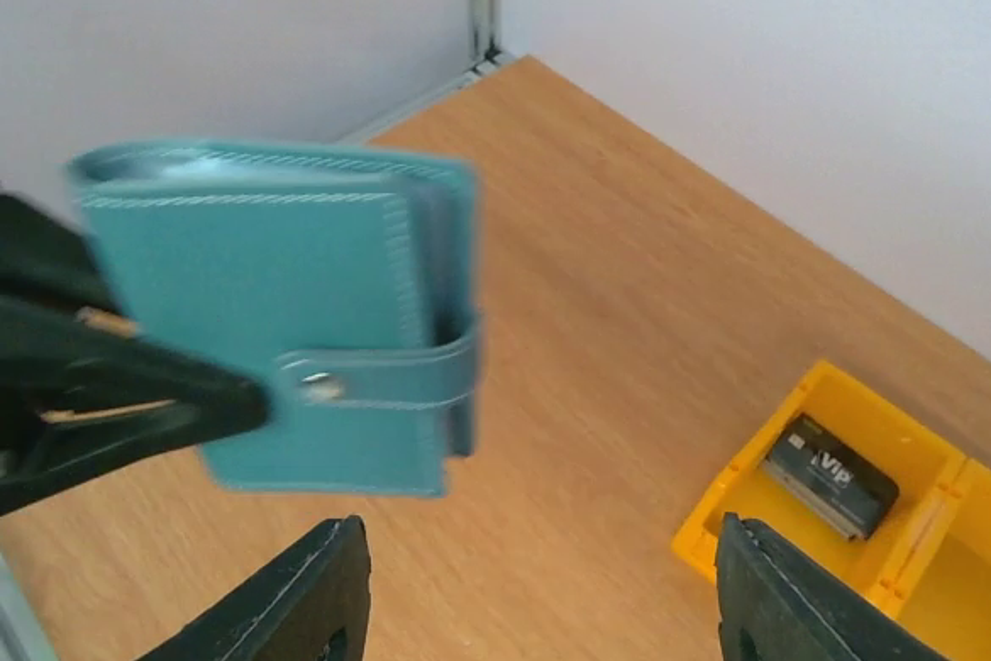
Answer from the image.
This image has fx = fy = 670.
1. Up or down in my own frame, to aim at the card holder at <310, 270>?
A) up B) down
A
2. Left/right offset of the card holder at <310, 270> with respect to the end effector?
A) 0.049 m to the right B) 0.049 m to the left
B
3. Need depth of the card holder at <310, 270> from the camera.
A) 0.142 m B) 0.234 m
A
